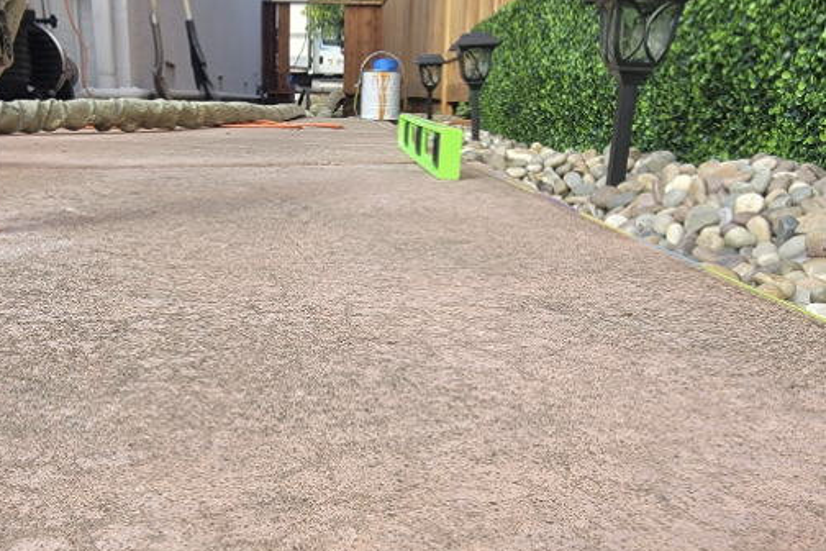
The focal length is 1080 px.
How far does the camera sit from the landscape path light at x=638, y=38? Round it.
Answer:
46 in.
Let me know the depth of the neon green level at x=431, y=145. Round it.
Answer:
54 in.
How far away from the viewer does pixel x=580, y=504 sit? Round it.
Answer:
24 in.
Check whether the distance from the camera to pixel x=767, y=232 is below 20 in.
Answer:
No.
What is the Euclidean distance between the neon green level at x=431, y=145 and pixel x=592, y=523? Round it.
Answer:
33 in.
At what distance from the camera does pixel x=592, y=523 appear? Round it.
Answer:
23 in.
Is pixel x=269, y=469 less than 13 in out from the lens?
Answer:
No.
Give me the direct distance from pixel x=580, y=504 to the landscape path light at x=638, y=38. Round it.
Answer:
28 in.
